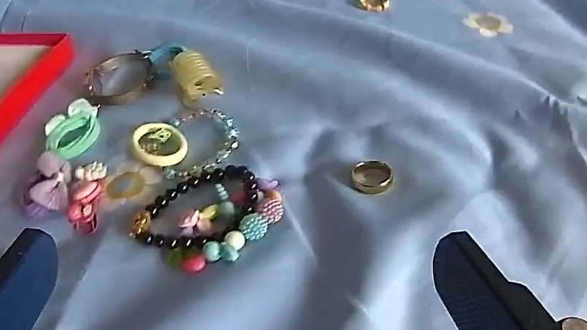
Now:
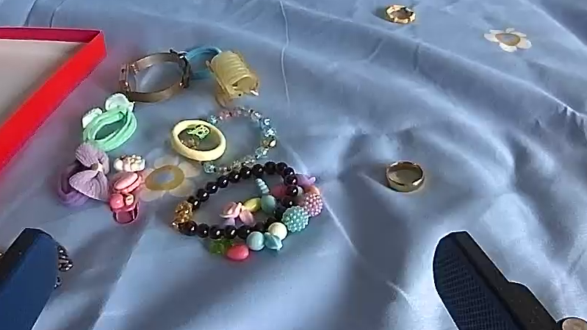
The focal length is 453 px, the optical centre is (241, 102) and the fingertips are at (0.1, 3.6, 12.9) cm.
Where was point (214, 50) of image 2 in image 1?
[179, 48]
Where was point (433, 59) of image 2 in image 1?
[406, 49]
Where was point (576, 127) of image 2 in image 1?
[559, 117]
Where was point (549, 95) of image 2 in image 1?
[530, 84]
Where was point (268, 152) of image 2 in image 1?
[229, 155]
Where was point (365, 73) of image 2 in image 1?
[334, 66]
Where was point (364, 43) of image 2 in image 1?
[334, 35]
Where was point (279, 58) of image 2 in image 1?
[244, 54]
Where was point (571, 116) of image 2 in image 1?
[554, 105]
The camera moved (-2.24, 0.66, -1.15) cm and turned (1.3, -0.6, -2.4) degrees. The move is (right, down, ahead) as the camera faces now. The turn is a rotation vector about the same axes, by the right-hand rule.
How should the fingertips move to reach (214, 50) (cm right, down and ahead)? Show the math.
Match in image 1: (179, 48)
Lens distortion: small
Without the rotation = (179, 48) rotated by (-1.3, 0.6, 2.4) degrees = (186, 56)
Shift in x = 186 − 214 = -28 px
Pixels from centre = 186 − 241 = -55 px
Depth = (focal length × move right − pixels from centre × move ahead) ÷ shift = (453 × (-2.24) − (-55) × (-1.15)) ÷ (-28) = (-1014.72 − 63.25) ÷ (-28) = -1077.97 ÷ (-28) = 38.5 cm
Right of the camera = (x − centre x) × depth ÷ focal length = (214 − 241) × 38.5 ÷ 453 = -2.3 cm
Down from the camera = (y − centre y) × depth ÷ focal length = (50 − 102) × 38.5 ÷ 453 = -4.4 cm
Offset = (right, down, depth) − fingertips = (-2.3, -4.4, 38.5) − (0.1, 3.6, 12.9) = (-2.4, -8.0, 25.6) cm
Between the fingers? no
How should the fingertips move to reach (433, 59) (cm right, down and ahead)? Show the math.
Match in image 1: (406, 49)
Lens distortion: too large to triangulate
Estimated depth ≈ 32.3 cm
Right of the camera ≈ 14.7 cm
Down from the camera ≈ -3.3 cm
Offset = (right, down, depth) − fingertips = (14.7, -3.3, 32.3) − (0.1, 3.6, 12.9) = (14.6, -6.9, 19.4) cm
Between the fingers? no
